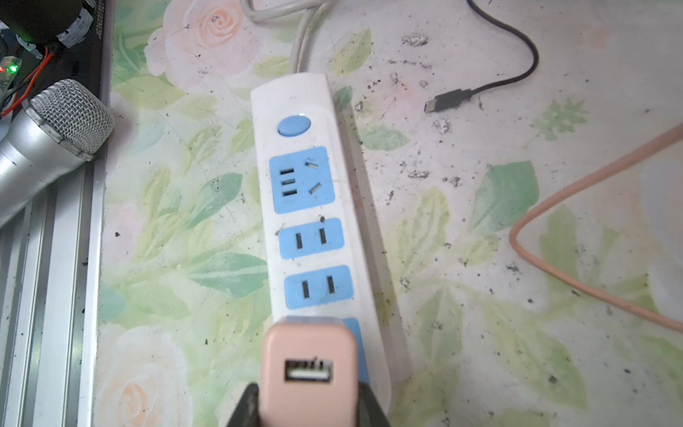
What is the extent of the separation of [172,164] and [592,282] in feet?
0.86

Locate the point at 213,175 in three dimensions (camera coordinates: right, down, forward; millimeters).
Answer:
(-90, -24, 212)

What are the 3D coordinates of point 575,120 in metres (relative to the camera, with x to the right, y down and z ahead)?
(0.141, -0.053, 0.211)

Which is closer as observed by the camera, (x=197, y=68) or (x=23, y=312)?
(x=23, y=312)

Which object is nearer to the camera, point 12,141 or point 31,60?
point 12,141

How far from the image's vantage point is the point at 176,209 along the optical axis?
0.20m

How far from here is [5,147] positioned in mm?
183

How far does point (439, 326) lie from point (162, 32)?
0.30 metres

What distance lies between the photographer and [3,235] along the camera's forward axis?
20.5 cm

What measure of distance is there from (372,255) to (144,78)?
0.746 ft

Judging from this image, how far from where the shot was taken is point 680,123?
207mm

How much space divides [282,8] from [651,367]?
304mm

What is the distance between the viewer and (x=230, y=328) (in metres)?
0.18

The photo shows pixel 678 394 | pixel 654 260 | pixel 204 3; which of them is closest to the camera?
pixel 678 394

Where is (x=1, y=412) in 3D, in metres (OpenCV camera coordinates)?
(-0.208, 0.114, 0.168)

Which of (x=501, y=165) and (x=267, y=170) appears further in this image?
(x=501, y=165)

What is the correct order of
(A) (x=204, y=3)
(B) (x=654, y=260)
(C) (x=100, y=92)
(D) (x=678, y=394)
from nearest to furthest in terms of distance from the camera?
(D) (x=678, y=394), (B) (x=654, y=260), (C) (x=100, y=92), (A) (x=204, y=3)

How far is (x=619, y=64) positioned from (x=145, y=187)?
322 millimetres

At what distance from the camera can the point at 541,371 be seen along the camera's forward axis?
0.547ft

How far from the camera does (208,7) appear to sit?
0.27 metres

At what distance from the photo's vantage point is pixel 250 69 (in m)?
0.24

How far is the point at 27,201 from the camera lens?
7.81 inches

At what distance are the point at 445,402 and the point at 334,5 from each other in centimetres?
26.7
